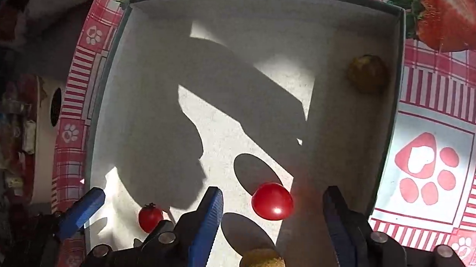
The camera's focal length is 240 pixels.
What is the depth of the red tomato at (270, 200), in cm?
14.0
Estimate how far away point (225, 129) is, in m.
0.16
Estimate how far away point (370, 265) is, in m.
0.07
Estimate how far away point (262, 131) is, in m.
0.15
